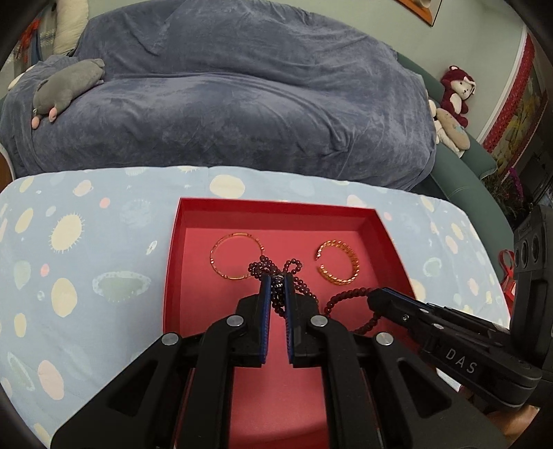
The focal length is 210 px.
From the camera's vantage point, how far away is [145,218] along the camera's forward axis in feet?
0.751

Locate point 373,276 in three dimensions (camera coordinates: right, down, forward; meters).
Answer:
(0.127, 0.068, 0.253)

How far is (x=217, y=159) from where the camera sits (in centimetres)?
70.5

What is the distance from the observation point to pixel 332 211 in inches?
9.98

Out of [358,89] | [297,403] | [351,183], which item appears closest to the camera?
[297,403]

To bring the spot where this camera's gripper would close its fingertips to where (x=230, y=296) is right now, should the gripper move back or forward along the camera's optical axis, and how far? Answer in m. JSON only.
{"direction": "forward", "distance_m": 0.068}

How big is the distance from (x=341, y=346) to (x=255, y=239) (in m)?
0.191

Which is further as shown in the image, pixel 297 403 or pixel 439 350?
pixel 297 403

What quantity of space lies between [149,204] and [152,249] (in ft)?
0.235

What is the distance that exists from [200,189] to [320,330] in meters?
0.254

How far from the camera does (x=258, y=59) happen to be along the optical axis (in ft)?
2.576

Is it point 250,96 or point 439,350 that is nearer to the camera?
point 439,350

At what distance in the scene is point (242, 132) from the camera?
0.653 metres

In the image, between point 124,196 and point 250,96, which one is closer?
point 124,196

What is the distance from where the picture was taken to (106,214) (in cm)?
21.4

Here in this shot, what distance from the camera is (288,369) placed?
0.165 meters

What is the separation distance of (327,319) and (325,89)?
3.668ft

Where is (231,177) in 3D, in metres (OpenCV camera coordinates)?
(-0.069, -0.071, 0.309)

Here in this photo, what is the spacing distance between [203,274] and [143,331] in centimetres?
8.8

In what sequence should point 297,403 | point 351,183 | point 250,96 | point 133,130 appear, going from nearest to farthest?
point 297,403 < point 351,183 < point 133,130 < point 250,96

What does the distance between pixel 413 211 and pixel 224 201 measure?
1.242 ft

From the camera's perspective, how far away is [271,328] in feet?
0.616

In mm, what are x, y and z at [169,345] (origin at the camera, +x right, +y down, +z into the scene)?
(-39, 44, 61)

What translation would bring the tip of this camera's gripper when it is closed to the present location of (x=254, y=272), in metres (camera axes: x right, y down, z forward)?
(-0.017, 0.003, 0.032)

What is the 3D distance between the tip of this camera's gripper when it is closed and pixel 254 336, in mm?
58

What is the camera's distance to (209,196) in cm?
27.3

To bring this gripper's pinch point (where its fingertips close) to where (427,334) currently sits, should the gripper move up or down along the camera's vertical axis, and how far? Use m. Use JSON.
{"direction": "down", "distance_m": 0.027}
